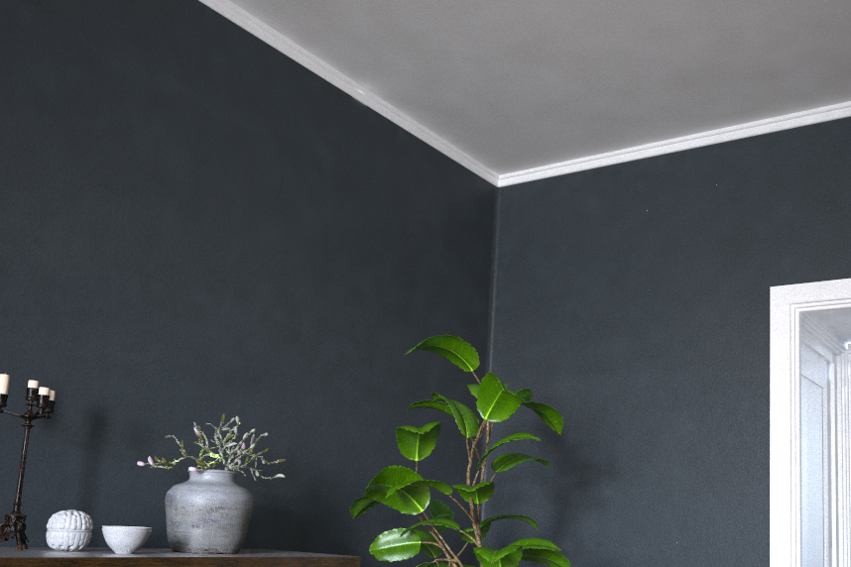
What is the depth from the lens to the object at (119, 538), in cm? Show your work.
Opposite edges: (46, 529), (149, 534)
Physical span across the line of sight ≈ 26.1 cm
Span in pixels = √((149 − 46)² + (534 − 529)²) = 103 px
Focal length ≈ 880 px
Distance from the camera = focal length × physical span ÷ span in pixels = 880 × 26.1 ÷ 103 = 223.0 cm
